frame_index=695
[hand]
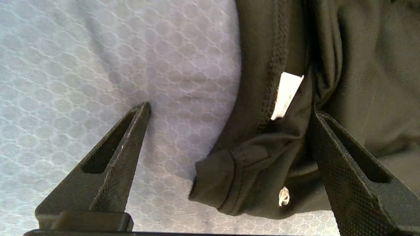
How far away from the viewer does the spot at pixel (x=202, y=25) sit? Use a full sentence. The spot at pixel (x=202, y=25) lies at roughly 98 millimetres from the camera.
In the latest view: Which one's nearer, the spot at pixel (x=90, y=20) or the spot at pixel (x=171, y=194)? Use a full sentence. Comparing the spot at pixel (x=90, y=20) with the spot at pixel (x=171, y=194), the nearer to the camera is the spot at pixel (x=90, y=20).
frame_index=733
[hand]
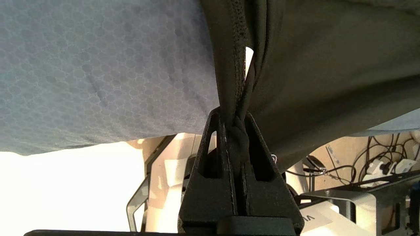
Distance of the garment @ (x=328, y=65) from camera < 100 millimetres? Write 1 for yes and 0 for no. 0
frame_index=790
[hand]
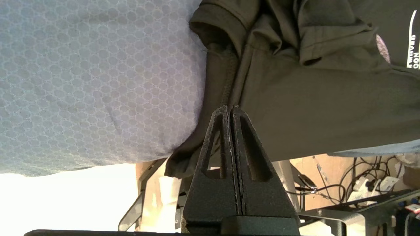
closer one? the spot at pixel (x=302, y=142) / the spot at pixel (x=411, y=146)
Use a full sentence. Looking at the spot at pixel (x=302, y=142) and the spot at pixel (x=411, y=146), the camera sits closer to the spot at pixel (x=302, y=142).
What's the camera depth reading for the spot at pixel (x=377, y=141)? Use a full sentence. The distance from the camera to the spot at pixel (x=377, y=141) is 286 millimetres.
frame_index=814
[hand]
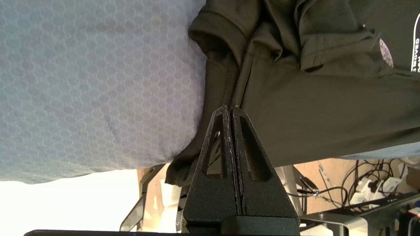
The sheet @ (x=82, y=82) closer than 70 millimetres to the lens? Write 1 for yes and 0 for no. 0
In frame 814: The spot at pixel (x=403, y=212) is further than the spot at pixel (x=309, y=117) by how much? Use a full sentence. Seen from the camera, the spot at pixel (x=403, y=212) lies further off than the spot at pixel (x=309, y=117) by about 223 millimetres.
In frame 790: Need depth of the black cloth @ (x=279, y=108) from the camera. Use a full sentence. The range from the camera to the black cloth @ (x=279, y=108) is 216 millimetres.
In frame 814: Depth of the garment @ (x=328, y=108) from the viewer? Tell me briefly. The depth of the garment @ (x=328, y=108) is 226 millimetres.
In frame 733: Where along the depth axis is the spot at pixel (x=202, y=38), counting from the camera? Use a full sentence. The z-distance from the camera to the spot at pixel (x=202, y=38) is 174 millimetres.
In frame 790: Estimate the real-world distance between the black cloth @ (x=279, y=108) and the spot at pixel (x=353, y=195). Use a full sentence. The distance separating the black cloth @ (x=279, y=108) and the spot at pixel (x=353, y=195) is roughly 1058 millimetres.
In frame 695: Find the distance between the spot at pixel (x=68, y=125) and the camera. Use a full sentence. Measured from the camera, the spot at pixel (x=68, y=125) is 96 millimetres away.
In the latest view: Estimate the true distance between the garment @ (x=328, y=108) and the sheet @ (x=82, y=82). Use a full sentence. The distance from the garment @ (x=328, y=108) to the sheet @ (x=82, y=82) is 233 millimetres.
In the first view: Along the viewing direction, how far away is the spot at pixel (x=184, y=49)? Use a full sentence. The distance between the lens and the spot at pixel (x=184, y=49) is 99 millimetres.
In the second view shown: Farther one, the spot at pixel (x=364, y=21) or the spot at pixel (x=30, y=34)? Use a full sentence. Out of the spot at pixel (x=364, y=21) and the spot at pixel (x=30, y=34), the one further from the camera is the spot at pixel (x=364, y=21).
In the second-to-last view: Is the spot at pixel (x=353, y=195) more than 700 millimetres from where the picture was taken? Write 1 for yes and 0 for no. 1
